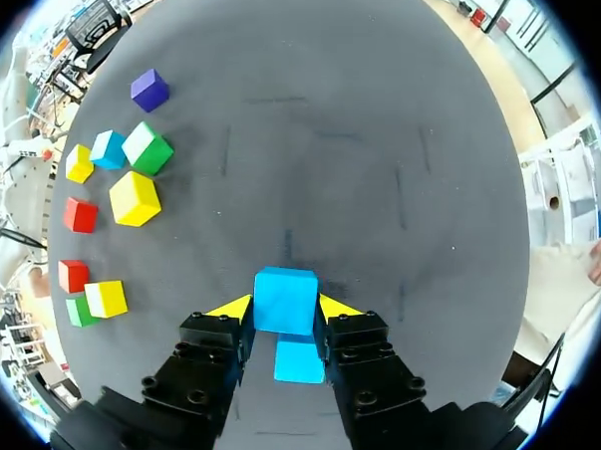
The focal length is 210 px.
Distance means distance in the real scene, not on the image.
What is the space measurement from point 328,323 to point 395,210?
98 mm

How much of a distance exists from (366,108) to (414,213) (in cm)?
9.2

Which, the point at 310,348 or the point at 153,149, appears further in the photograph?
the point at 153,149

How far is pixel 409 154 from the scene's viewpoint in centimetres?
14.3

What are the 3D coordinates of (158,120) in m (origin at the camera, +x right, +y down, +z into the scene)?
(-0.136, -0.101, 0.152)

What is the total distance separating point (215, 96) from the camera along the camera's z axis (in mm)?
153

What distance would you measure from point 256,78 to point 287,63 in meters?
0.03

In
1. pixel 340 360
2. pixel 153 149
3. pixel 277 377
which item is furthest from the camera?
pixel 153 149

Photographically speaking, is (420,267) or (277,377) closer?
(277,377)

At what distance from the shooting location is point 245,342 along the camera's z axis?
0.249ft

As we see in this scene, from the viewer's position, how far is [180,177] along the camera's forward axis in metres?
0.14

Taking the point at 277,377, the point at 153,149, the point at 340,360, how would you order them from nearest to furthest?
the point at 340,360 < the point at 277,377 < the point at 153,149

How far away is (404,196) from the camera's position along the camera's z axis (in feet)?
0.46

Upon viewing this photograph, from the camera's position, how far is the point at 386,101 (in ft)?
0.49

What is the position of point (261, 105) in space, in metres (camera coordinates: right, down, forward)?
(-0.031, -0.098, 0.150)

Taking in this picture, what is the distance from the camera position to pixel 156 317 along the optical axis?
132mm

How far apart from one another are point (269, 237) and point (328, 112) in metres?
0.11

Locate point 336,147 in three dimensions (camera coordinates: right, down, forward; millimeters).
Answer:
(26, -56, 145)

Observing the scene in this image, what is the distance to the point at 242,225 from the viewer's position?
140 millimetres

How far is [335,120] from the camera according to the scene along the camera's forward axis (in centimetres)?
14.7

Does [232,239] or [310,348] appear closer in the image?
[310,348]

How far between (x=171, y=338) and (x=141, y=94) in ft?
0.73

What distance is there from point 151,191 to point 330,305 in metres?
0.15
